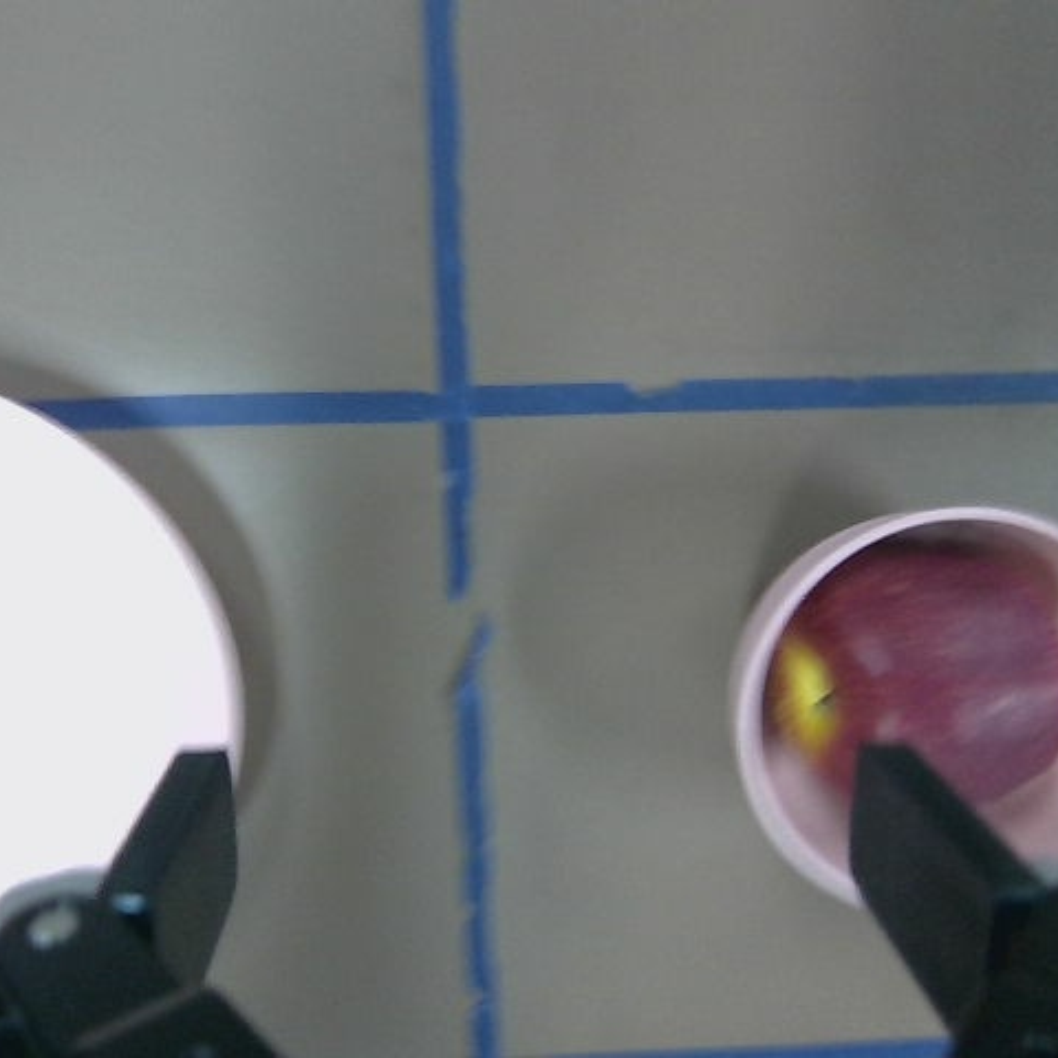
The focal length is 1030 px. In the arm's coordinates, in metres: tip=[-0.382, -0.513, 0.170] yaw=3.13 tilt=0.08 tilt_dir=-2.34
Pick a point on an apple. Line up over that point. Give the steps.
Apple: at (924, 644)
Where the gripper would land: (486, 564)
Offset right in the image: about 0.121 m
Offset up in the image: about -0.017 m
Image right, in the arm's axes = (cos(yaw), sin(yaw)) = (cos(3.13), sin(3.13)) = (-1.000, 0.012)
Image up, in the arm's axes = (-sin(yaw), cos(yaw)) = (-0.012, -1.000)
Move = offset right * image right + offset up * image up = 0.121 * (-1.000, 0.012) + (-0.017) * (-0.012, -1.000) = (-0.121, 0.018) m
New position = tip + move = (-0.382, -0.513) + (-0.121, 0.018) = (-0.503, -0.495) m
Length of the move = sqrt((-0.121)^2 + 0.018^2) = 0.122 m
Lined up to begin with (within 0.02 m)? 0.122 >= 0.02, so no
